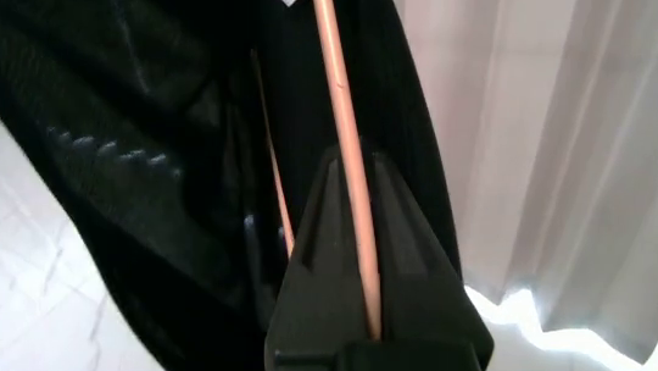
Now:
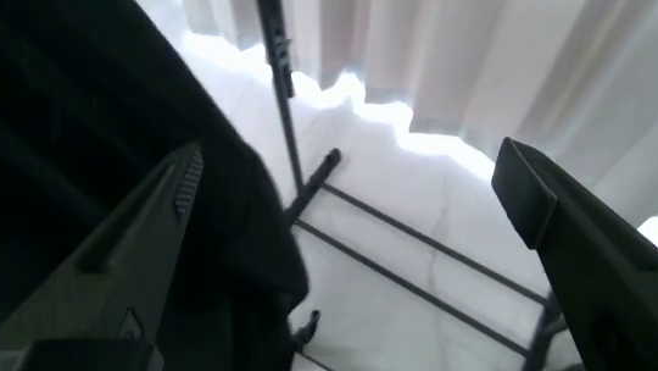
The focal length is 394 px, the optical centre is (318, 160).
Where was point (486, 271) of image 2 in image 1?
out of view
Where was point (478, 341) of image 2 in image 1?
out of view
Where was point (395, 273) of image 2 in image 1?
out of view
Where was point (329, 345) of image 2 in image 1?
out of view
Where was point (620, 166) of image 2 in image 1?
[612, 320]
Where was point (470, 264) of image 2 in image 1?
out of view
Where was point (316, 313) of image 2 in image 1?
out of view
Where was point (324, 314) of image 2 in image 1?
out of view
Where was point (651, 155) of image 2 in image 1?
[637, 308]
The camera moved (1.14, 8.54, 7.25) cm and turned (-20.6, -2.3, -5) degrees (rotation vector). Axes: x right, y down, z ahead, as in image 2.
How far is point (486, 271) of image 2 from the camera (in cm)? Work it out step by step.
Match in image 1: out of view, so can't triangulate
Depth ~ 106.7 cm
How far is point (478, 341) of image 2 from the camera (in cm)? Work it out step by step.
Match in image 1: out of view, so can't triangulate
Depth ~ 99.2 cm
